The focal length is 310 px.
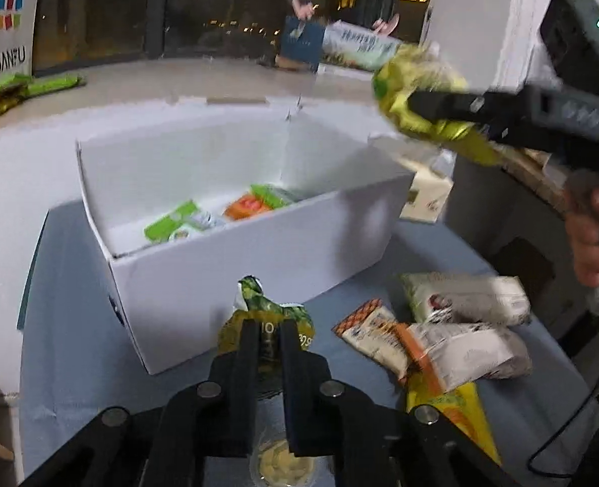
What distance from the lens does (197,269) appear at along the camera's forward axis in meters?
0.167

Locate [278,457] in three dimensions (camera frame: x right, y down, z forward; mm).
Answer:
(-11, 144, 173)

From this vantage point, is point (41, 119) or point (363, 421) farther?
point (41, 119)

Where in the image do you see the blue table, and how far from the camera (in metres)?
(72, 328), 0.211 metres

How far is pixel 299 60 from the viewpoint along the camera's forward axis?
76.9cm

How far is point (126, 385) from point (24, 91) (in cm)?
52.0

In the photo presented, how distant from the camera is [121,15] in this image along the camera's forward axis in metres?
0.576

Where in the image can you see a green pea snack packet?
[255, 299]

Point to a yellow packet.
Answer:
(450, 409)

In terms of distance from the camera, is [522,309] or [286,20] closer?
[522,309]

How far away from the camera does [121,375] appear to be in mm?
194

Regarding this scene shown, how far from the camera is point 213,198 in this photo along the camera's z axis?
0.389 metres

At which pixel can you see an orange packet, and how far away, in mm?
(368, 332), 260 mm

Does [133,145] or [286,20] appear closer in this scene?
[133,145]

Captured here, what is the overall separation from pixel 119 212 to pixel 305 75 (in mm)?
529

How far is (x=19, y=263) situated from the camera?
33.8 centimetres

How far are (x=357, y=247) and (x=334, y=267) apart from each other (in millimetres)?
31

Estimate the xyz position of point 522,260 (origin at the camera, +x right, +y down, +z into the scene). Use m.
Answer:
(0.968, 0.068, 1.085)

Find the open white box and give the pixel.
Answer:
(223,221)

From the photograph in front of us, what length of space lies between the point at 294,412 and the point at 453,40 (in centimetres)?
95.1

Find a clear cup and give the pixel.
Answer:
[282, 463]

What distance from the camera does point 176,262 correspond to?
15.4cm

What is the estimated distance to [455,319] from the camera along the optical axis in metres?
0.262
